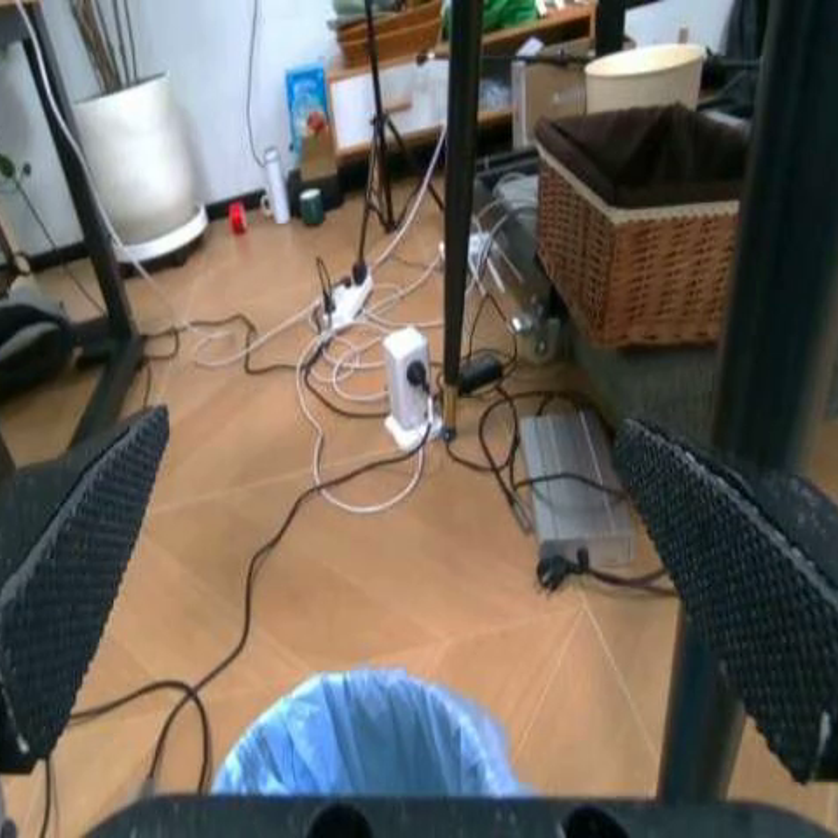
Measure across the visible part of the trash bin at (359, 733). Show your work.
True span ≈ 20.9 cm
Edge pixels: (245, 733), (501, 733)
Span in the image = 501 − 245 = 256 px
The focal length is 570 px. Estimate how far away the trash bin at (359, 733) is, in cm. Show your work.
Distance from the camera = focal length × true span / span in the image = 570 × 20.9 / 256 = 46.5 cm
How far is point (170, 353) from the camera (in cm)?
164.4
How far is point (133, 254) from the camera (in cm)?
211.7
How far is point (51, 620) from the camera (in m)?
0.093
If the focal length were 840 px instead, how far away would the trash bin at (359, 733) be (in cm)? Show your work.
Distance from the camera = focal length × true span / span in the image = 840 × 20.9 / 256 = 68.6 cm
